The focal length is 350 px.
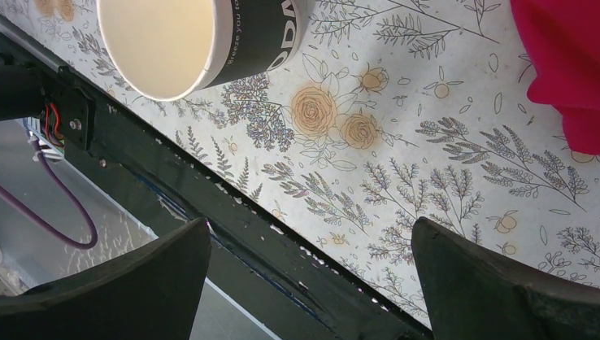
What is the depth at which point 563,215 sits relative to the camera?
0.21 m

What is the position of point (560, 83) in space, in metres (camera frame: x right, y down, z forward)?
(0.132, -0.044, 0.173)

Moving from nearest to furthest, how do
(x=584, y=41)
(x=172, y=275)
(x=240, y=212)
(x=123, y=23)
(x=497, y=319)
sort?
(x=497, y=319)
(x=172, y=275)
(x=584, y=41)
(x=123, y=23)
(x=240, y=212)

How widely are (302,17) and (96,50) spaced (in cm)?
25.7

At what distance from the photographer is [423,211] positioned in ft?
0.85

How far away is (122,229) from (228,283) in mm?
178

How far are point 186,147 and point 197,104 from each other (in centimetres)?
5.0

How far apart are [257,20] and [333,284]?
9.00 inches

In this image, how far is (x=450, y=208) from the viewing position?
24.7cm

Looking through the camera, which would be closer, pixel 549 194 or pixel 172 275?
pixel 172 275

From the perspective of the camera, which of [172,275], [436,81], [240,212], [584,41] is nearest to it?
[172,275]

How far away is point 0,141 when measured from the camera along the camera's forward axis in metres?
0.57

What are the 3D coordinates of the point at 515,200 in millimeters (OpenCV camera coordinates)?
(142, 20, 224)

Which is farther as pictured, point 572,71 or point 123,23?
point 123,23

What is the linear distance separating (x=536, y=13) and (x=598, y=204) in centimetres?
11.9

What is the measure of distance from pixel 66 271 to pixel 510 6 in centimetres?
69.9

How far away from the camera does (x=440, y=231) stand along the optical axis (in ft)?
0.39

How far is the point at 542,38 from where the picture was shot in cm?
17.8

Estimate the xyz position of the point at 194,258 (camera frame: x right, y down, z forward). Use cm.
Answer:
(-3.9, 3.2, 12.9)

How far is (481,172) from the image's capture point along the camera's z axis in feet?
0.76

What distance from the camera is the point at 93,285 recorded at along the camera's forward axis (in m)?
0.08

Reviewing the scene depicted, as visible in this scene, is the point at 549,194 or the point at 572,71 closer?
the point at 572,71

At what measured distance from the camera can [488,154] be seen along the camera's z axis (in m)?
0.23
